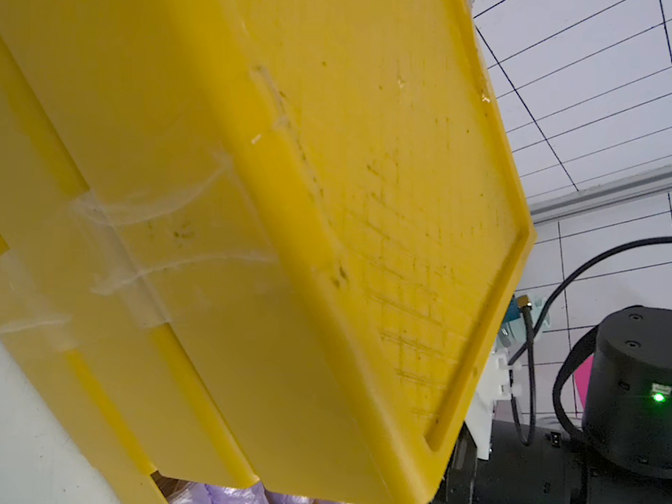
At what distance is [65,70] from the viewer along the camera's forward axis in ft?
0.389

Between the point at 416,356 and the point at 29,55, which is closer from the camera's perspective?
the point at 29,55

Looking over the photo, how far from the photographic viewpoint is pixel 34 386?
240 millimetres

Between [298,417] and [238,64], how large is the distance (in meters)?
0.089

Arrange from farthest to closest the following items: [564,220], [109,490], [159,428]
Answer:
[564,220] > [109,490] > [159,428]

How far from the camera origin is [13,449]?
23.4 centimetres

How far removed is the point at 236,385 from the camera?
14.3 centimetres

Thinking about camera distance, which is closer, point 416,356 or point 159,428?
point 416,356

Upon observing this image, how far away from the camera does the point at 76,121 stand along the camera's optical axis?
12.4 centimetres

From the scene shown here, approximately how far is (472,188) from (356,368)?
12.5cm

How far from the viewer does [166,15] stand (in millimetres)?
100

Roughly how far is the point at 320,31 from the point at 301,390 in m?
0.096

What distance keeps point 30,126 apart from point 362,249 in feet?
0.332

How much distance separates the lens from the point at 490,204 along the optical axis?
0.238 meters

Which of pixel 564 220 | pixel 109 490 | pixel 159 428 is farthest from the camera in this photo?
pixel 564 220

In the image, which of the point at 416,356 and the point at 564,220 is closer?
the point at 416,356

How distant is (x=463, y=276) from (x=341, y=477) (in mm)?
94

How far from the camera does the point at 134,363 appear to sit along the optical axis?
0.168 meters

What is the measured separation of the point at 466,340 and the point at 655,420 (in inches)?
4.49

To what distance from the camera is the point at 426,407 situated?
154mm

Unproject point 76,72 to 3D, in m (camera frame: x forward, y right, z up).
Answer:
(0.116, -0.063, 0.040)

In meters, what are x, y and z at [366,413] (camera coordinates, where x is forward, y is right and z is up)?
(0.125, 0.008, -0.041)

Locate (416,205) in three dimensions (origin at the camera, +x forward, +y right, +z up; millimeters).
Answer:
(176, 28, 14)
